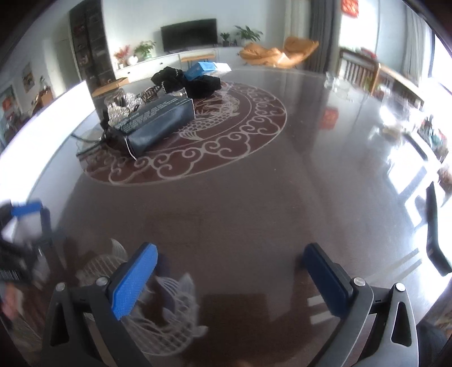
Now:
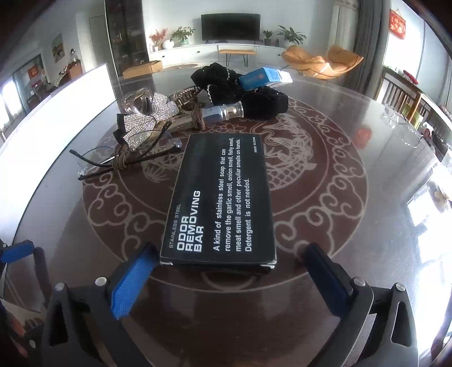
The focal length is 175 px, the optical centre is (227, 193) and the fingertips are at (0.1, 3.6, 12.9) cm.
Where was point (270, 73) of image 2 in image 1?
[204, 65]
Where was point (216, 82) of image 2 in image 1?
[168, 79]
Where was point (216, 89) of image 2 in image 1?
[168, 83]
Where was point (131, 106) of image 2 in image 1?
[111, 102]
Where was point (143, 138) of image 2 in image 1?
[122, 121]
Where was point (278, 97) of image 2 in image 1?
[211, 79]
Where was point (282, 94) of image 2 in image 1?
[215, 77]
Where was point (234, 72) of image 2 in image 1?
[181, 70]
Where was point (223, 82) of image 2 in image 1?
[173, 78]
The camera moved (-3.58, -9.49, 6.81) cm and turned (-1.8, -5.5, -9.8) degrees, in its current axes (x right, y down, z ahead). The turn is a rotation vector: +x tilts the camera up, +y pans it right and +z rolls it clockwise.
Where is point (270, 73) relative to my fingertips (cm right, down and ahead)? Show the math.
In image 1: (204, 65)
Lens distortion: too large to triangulate
Depth by eye ≈ 19.9 cm
Right of the camera ≈ 6.0 cm
Down from the camera ≈ -16.9 cm
Offset = (right, down, depth) - fingertips = (6.0, -16.9, 19.9) - (0.1, 3.6, 12.9) = (5.9, -20.5, 7.0) cm
Between the fingers? no
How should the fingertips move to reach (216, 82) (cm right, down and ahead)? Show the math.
In image 1: (168, 79)
Lens distortion: too large to triangulate
Depth by eye ≈ 20.2 cm
Right of the camera ≈ -1.5 cm
Down from the camera ≈ -15.1 cm
Offset = (right, down, depth) - fingertips = (-1.5, -15.1, 20.2) - (0.1, 3.6, 12.9) = (-1.6, -18.7, 7.3) cm
Between the fingers? no
